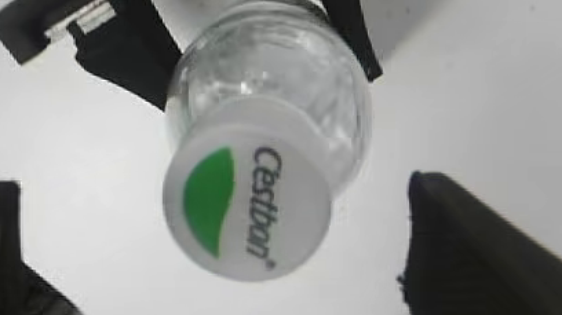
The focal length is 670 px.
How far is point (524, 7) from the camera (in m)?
0.270
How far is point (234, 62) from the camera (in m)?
0.165
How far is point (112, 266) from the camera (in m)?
0.331
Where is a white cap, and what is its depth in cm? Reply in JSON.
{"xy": [248, 201], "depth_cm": 11.8}
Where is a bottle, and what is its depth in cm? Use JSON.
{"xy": [269, 109], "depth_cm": 12.7}
